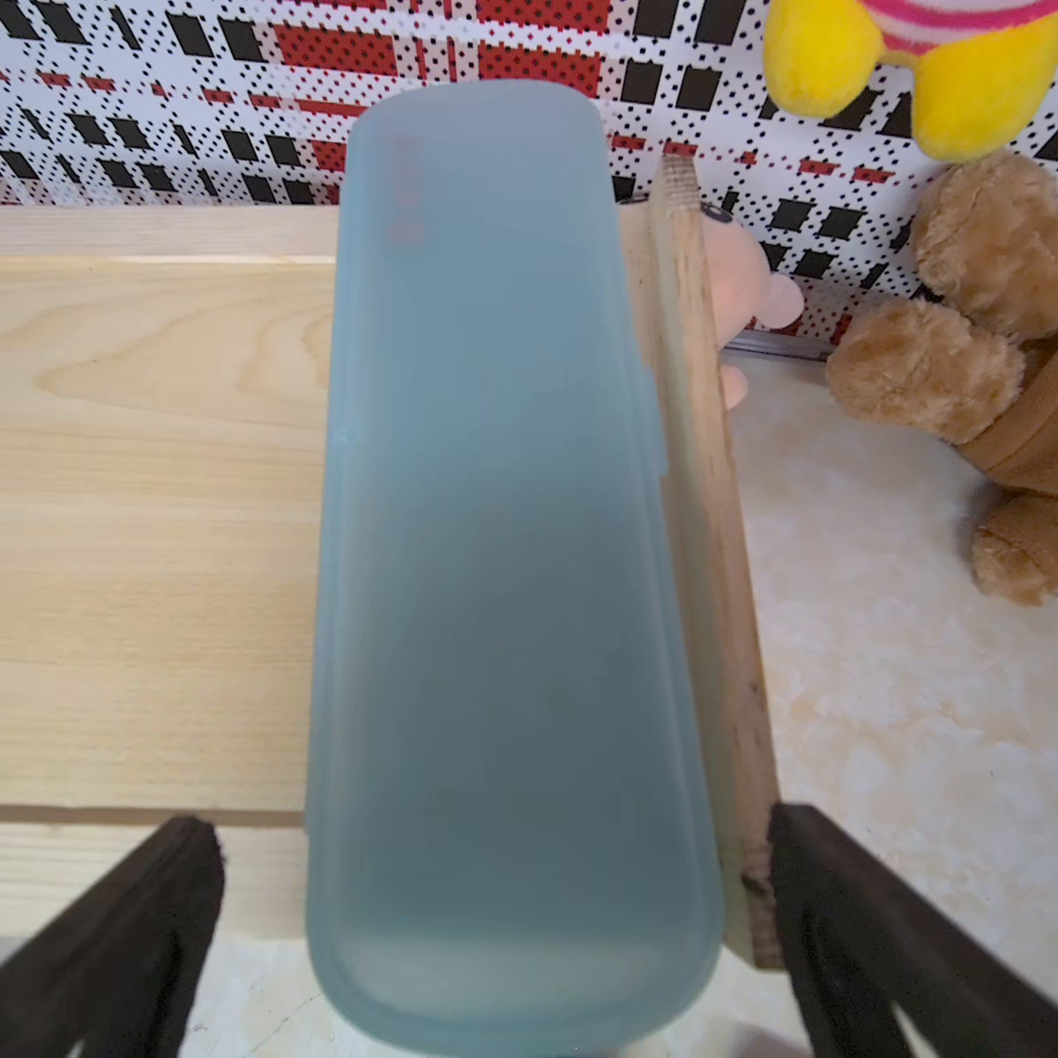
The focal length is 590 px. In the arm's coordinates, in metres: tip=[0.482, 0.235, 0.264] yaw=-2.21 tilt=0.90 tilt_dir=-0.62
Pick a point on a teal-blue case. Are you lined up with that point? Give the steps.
Teal-blue case: at (504, 549)
Spot straight below the gripper: (488, 853)
Gap right in the image ~ 0.003 m
Gap up in the image ~ 0.057 m
Image right, in the arm's axes = (cos(yaw), sin(yaw)) = (cos(-2.21), sin(-2.21)) = (-0.597, -0.803)
Image up, in the arm's axes = (-sin(yaw), cos(yaw)) = (0.803, -0.597)
Move = gap right * image right + gap up * image up = 0.003 * (-0.597, -0.803) + 0.057 * (0.803, -0.597) = (0.044, -0.036) m
Target = tip + move = (0.482, 0.235) + (0.044, -0.036) = (0.526, 0.199) m
Length of the move = sqrt(0.044**2 + (-0.036)**2) = 0.057 m
Lined up (within 0.02 m)? 0.057 >= 0.02, so no
